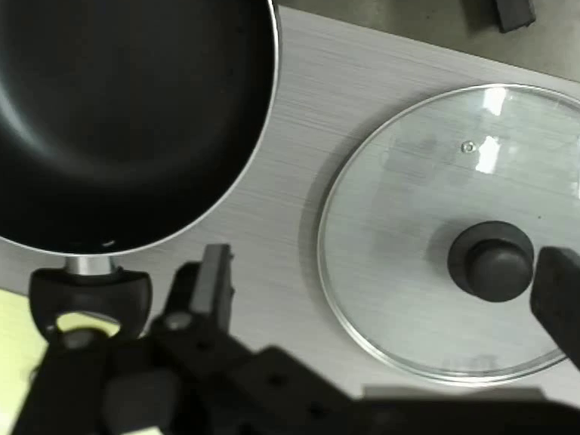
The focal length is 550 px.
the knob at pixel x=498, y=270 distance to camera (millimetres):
386
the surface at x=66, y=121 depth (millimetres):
424
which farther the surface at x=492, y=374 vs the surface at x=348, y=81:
surface at x=492, y=374
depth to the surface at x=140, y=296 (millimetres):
369
